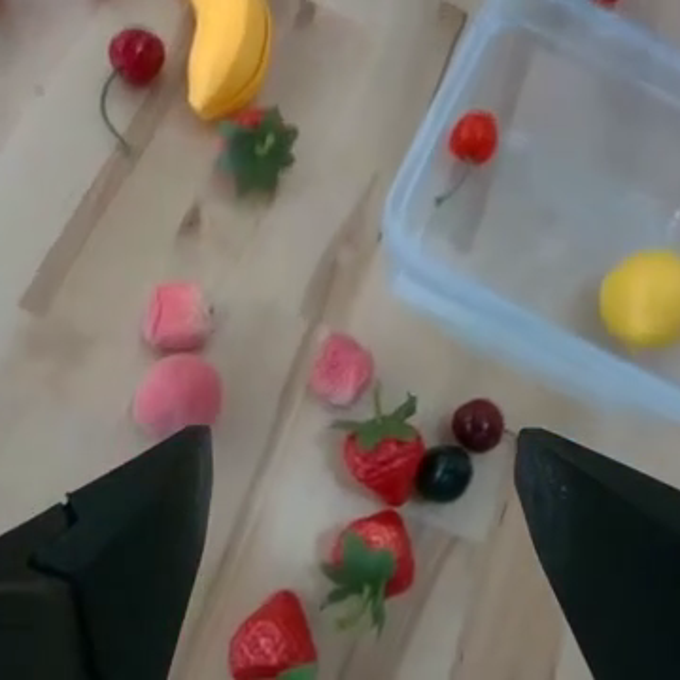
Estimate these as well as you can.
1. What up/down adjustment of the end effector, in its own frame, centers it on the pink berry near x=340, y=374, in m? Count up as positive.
-0.04
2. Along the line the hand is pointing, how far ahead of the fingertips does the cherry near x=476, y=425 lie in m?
0.13
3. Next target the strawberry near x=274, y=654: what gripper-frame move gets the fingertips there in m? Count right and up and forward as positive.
-0.02, -0.11, +0.06
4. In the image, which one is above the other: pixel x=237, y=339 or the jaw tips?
pixel x=237, y=339
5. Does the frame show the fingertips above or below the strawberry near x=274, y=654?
above
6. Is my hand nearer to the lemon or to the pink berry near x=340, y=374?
pink berry
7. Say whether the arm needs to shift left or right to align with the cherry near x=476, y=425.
right
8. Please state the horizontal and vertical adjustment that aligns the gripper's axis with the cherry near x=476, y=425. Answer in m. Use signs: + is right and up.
+0.06, -0.06
